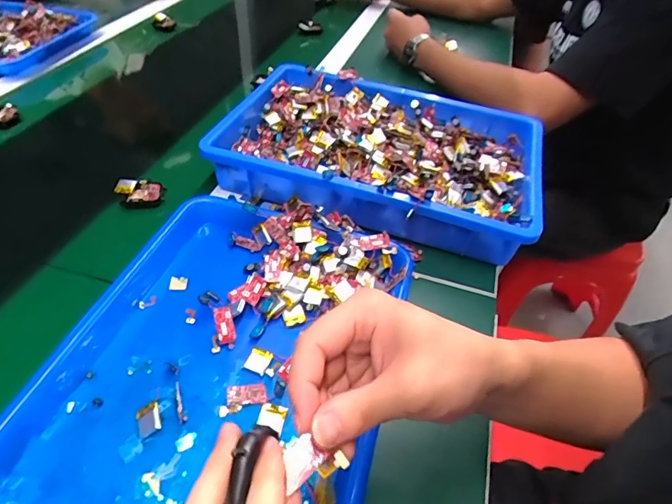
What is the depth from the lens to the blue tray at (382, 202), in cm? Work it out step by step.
Edge pixels: (201, 137), (544, 223)
Real size across the line of sight ~ 44.6 cm
Size in the image = sqrt((544 - 201)**2 + (223 - 137)**2) = 354 px
Focal length ~ 440 px
Distance from the camera = focal length * real size / size in the image = 440 * 44.6 / 354 = 55.4 cm
